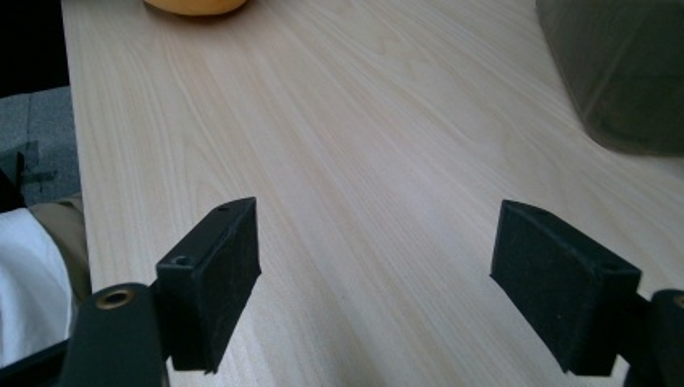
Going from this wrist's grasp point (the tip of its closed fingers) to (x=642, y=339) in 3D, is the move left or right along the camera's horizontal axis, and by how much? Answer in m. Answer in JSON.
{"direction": "right", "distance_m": 0.045}

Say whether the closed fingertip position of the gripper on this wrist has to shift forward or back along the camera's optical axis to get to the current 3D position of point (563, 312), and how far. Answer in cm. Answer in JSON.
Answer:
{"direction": "back", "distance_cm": 3.9}

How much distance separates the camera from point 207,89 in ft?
0.889

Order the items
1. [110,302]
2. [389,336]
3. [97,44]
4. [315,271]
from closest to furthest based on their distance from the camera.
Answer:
[110,302] < [389,336] < [315,271] < [97,44]

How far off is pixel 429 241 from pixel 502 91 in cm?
13.7

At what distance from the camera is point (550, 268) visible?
0.257ft

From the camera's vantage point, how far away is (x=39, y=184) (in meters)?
1.111

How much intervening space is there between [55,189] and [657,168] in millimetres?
1405

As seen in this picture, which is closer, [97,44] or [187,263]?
[187,263]

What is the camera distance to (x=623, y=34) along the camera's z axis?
0.184 meters

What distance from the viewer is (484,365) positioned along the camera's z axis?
0.473ft

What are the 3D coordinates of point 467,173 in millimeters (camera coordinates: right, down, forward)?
(73, -12, 206)

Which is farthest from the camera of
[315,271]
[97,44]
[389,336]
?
[97,44]

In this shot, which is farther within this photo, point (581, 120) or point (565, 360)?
point (581, 120)

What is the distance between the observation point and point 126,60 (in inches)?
11.93

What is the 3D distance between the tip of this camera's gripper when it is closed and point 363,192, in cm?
9.0

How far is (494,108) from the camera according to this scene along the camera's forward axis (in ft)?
0.780

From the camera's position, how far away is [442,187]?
0.200 metres

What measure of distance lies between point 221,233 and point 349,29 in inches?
11.18

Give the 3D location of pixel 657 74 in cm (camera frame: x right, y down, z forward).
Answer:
(15.3, -5.8, 16.9)

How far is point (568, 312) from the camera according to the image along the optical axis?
72 millimetres

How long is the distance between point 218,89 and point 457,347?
23.8 cm

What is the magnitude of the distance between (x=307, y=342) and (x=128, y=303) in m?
0.107

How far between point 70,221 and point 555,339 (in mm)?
343

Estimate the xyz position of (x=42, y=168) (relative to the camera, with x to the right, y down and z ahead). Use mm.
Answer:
(-992, -83, 1153)

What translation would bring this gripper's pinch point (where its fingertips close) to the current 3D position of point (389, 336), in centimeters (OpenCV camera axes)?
(1.2, 5.6, 4.1)

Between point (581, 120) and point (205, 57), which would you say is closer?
point (581, 120)
